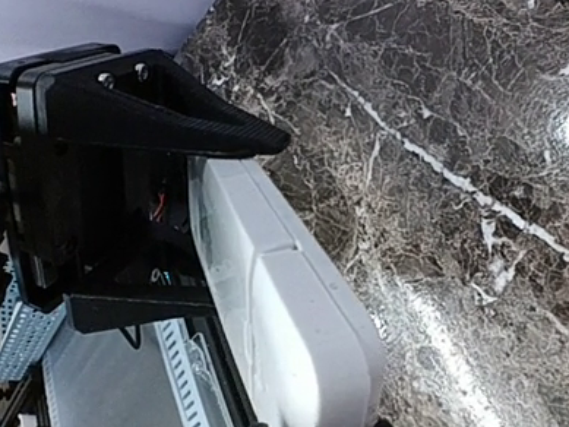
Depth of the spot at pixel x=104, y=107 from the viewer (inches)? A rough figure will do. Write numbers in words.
six inches
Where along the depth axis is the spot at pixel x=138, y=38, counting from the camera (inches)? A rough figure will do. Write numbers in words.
twenty-four inches
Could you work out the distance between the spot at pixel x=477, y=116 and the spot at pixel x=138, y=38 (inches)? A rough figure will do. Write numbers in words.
nineteen inches
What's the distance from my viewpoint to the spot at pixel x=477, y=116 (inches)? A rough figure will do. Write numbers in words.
twelve inches
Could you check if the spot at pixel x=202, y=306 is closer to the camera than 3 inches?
no
